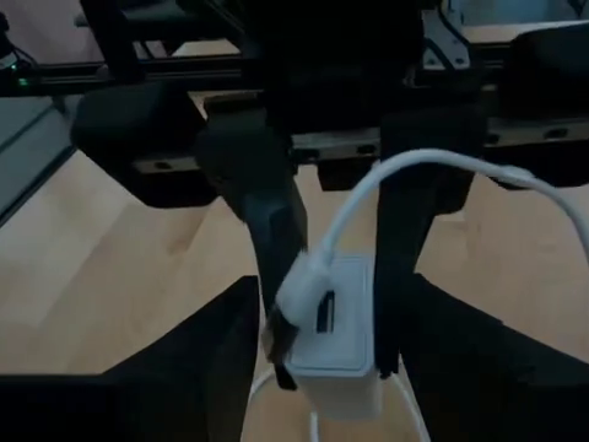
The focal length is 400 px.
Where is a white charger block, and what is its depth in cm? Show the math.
Position in the image: (329, 362)
Endpoints: (294, 341), (372, 336)
Size in the image = √((372 - 294)² + (341 - 336)²) = 78 px
Actual size ≈ 2.0 cm
Distance = focal length × actual size / size in the image = 400 × 2.0 / 78 = 10.3 cm
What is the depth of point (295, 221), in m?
0.124
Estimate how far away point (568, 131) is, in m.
0.130
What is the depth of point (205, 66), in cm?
54.8
